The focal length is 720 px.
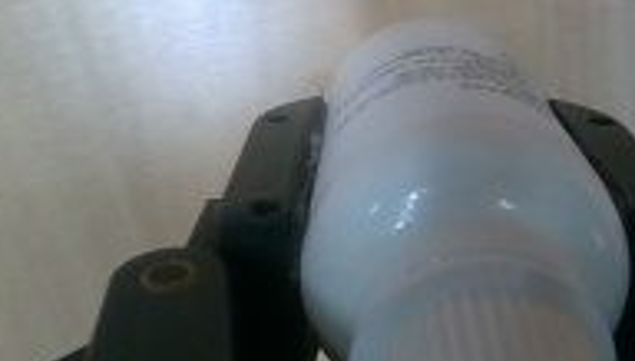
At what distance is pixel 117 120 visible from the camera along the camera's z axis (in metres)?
0.150

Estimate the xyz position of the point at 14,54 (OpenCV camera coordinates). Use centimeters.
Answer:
(-6.0, -2.5, 14.6)

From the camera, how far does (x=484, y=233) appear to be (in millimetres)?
67

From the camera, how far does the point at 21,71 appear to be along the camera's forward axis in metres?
0.148

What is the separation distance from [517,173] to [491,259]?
1.0cm

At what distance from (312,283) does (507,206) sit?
0.021m

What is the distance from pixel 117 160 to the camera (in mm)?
154

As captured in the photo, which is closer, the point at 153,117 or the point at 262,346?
the point at 262,346

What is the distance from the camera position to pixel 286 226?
0.078m

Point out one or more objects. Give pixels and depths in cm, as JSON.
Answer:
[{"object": "white plastic bottle", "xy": [461, 230], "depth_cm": 6.8}]

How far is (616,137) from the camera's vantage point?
0.089 meters

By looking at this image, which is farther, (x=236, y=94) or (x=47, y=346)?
(x=47, y=346)

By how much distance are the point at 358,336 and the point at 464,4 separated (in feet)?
0.279

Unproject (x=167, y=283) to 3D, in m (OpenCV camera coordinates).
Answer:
(-0.015, 0.010, 0.074)

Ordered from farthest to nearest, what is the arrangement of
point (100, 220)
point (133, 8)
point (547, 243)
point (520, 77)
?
point (100, 220)
point (133, 8)
point (520, 77)
point (547, 243)

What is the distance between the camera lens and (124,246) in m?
0.163

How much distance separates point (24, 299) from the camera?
17.1cm
